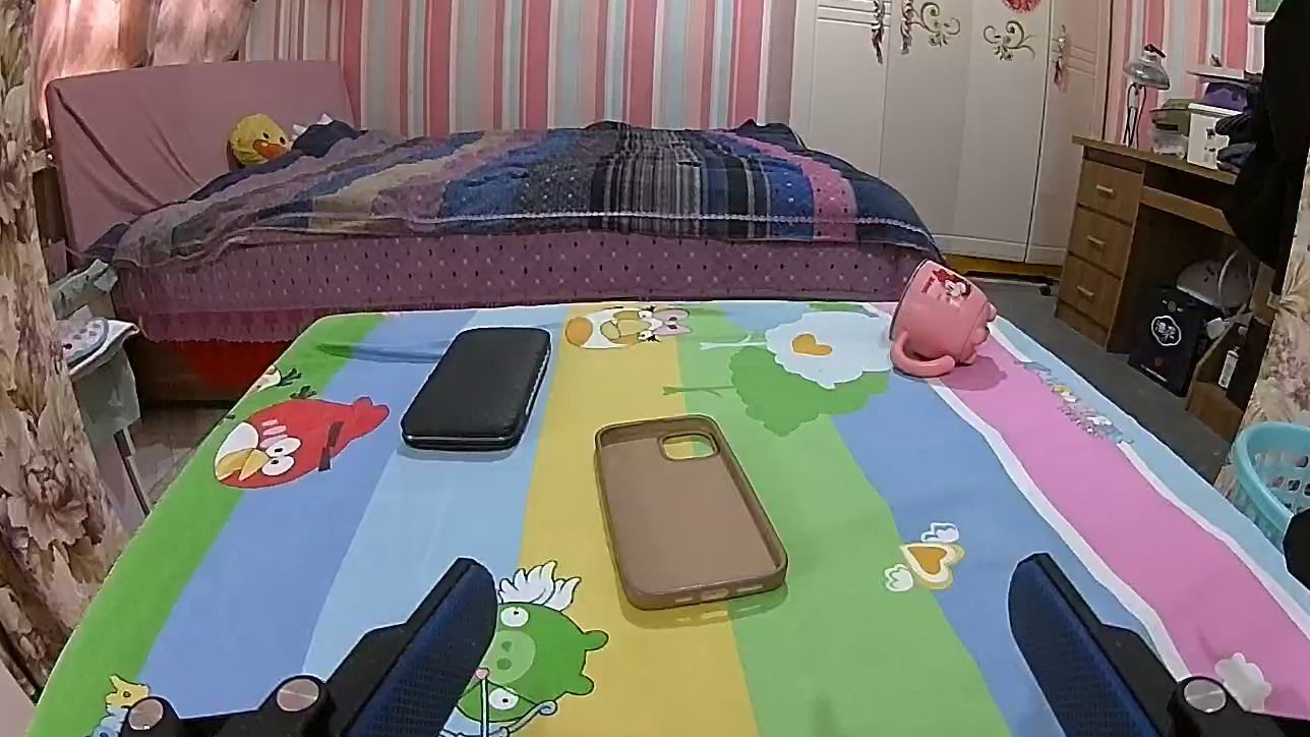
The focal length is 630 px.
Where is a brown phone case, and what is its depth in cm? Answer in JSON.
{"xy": [686, 512], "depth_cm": 32.0}
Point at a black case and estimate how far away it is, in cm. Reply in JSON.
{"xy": [480, 385], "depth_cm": 40.3}
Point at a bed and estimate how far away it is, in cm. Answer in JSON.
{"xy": [546, 200], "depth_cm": 116.2}
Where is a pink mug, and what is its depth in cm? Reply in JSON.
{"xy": [940, 319], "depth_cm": 48.8}
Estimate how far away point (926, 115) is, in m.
2.46
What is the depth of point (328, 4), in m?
2.25
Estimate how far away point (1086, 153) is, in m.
2.05
